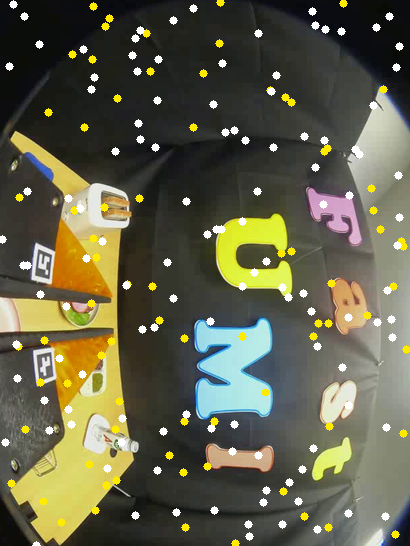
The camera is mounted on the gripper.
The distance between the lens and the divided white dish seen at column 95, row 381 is 56 cm.
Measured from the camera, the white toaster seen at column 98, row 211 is 43 cm away.
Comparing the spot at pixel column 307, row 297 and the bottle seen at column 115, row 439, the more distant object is the spot at pixel column 307, row 297.
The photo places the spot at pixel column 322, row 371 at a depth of 57 cm.
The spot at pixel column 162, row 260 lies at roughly 73 cm from the camera.
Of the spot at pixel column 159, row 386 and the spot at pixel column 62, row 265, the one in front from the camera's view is the spot at pixel column 62, row 265.
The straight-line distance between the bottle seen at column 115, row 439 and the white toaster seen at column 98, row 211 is 65 cm.
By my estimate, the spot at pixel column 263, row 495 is 49 cm from the camera.
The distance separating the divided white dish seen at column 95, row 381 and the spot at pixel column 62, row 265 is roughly 68 cm.
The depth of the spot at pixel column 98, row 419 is 52 cm.
